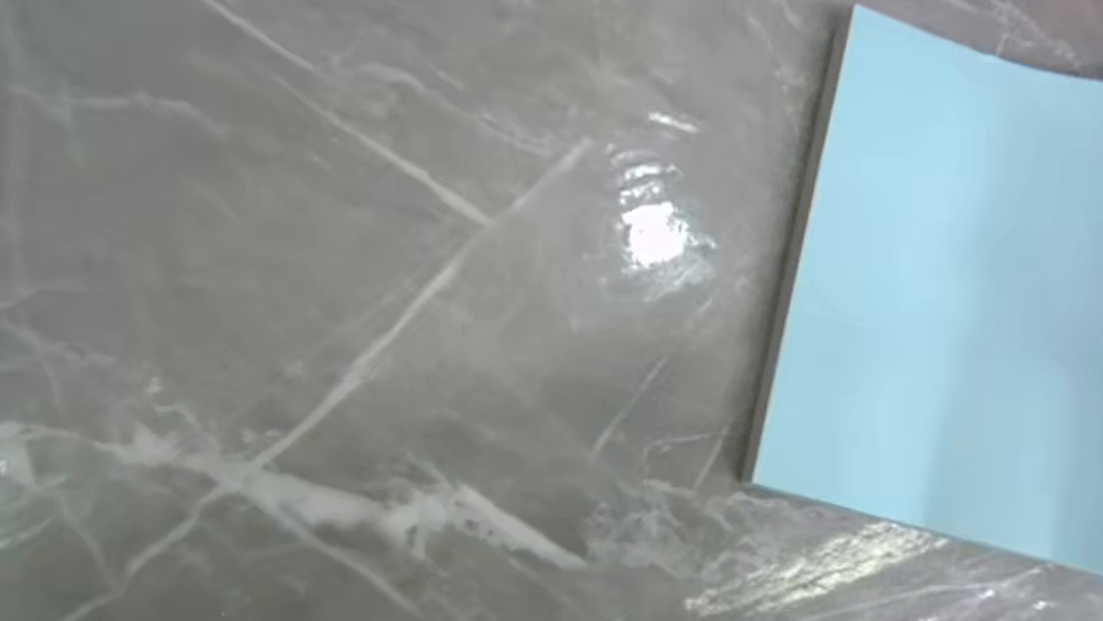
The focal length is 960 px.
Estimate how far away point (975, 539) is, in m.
0.16
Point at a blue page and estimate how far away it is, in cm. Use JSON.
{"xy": [1041, 232], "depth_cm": 16.5}
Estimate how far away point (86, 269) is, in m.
0.14
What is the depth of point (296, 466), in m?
0.14
